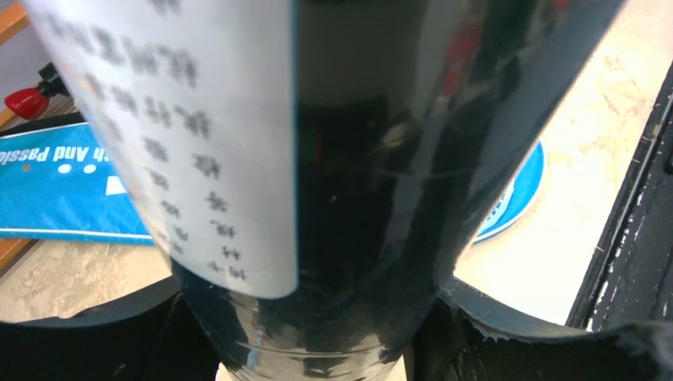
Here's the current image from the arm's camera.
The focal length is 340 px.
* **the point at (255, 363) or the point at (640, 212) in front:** the point at (255, 363)
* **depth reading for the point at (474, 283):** 33 centimetres
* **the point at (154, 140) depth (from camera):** 5 centimetres
